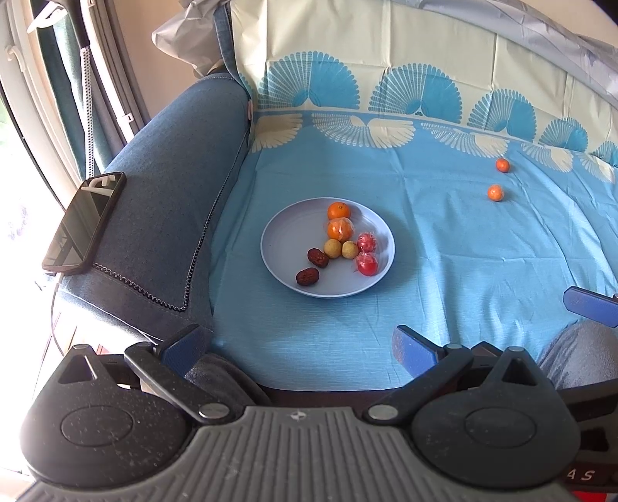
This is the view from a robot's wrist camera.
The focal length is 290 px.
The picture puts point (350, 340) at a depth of 0.35 m.
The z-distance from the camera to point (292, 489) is 0.04 m.
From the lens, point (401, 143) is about 0.64 m away.
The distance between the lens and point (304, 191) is 0.54 m.
